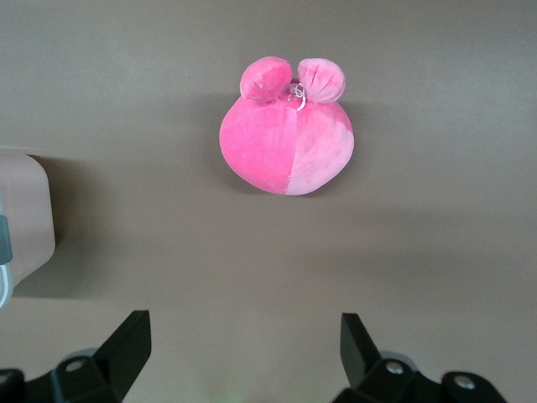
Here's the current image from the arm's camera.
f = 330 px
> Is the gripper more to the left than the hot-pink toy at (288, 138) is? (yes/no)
yes
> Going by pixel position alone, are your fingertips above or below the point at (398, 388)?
above
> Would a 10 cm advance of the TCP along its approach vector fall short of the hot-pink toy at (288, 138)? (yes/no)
yes
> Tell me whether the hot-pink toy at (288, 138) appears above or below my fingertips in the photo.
above
